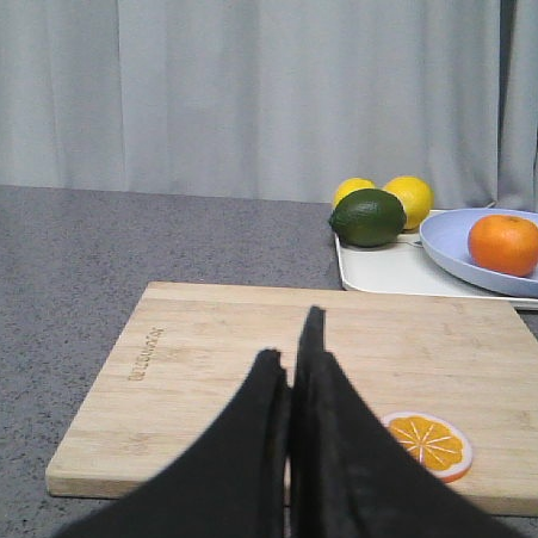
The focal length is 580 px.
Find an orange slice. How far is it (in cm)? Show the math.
Pixel: (432, 440)
Endpoints: (404, 412), (465, 473)
Span in pixels = sqrt((465 - 404)^2 + (473 - 412)^2) = 86 px
True span: about 5.4 cm
Distance from the camera = focal length * true span / span in pixels = 580 * 5.4 / 86 = 36.4 cm
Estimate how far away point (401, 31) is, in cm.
75.6
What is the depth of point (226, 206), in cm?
81.0
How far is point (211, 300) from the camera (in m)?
0.51
